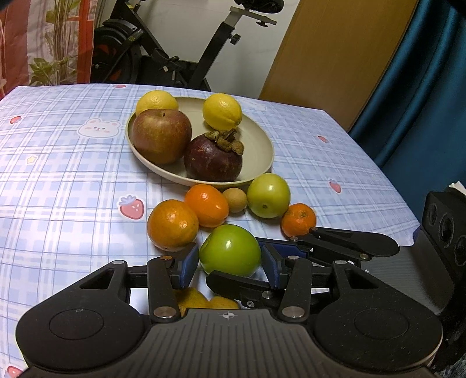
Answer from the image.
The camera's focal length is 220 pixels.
The apple at 269,196 width?
[A] 3.7 inches
[B] 1.7 inches
B

The lemon at 222,113 and the apple at 269,196: which one is nearer to the camera?
[A] the apple
[B] the lemon
A

Work out how far the lemon at 222,113 is from the apple at 269,196.
[A] 5.5 inches
[B] 2.6 inches
A

